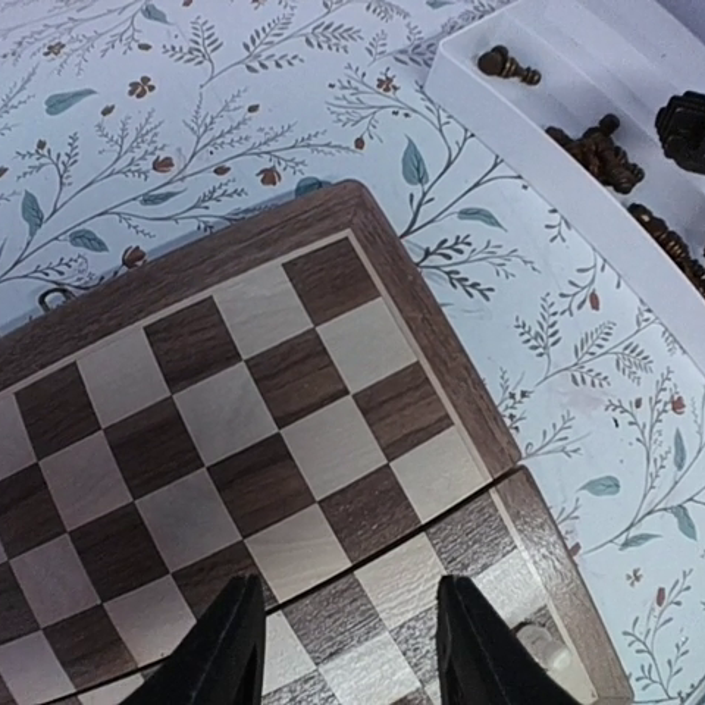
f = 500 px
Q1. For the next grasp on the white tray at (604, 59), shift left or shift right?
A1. right

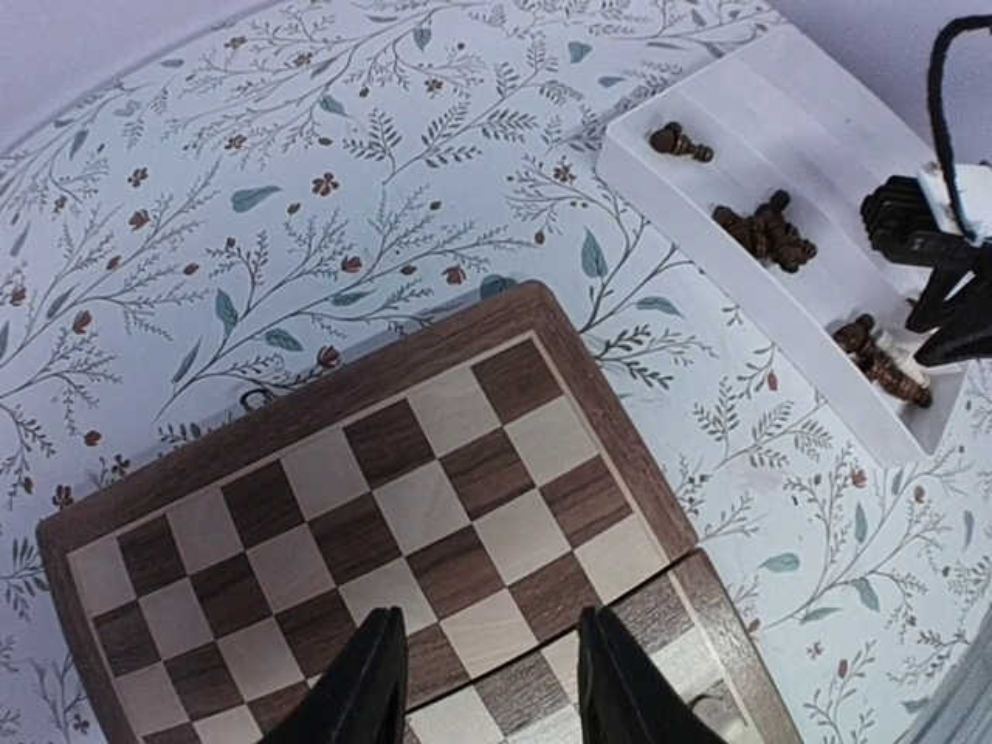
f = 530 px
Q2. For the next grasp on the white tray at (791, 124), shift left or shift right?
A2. right

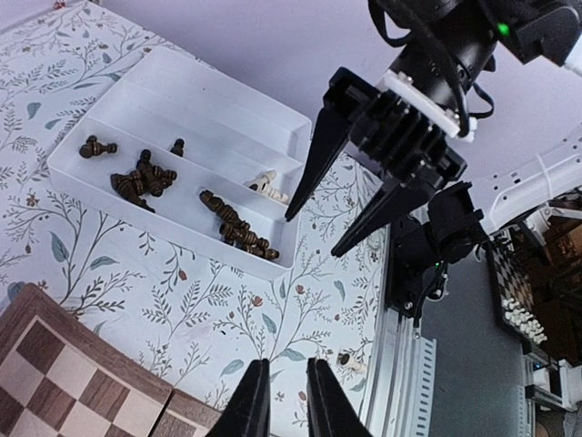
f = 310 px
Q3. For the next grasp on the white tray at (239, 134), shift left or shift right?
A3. left

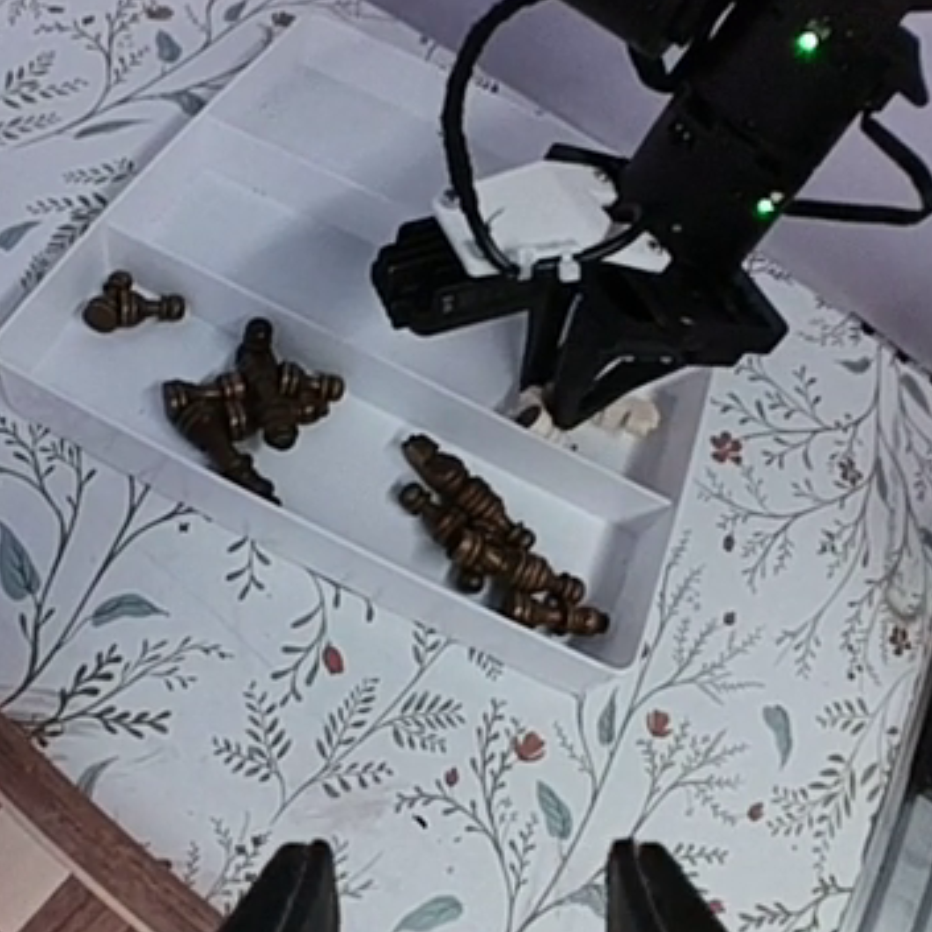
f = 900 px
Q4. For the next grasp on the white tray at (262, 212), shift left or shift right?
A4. left

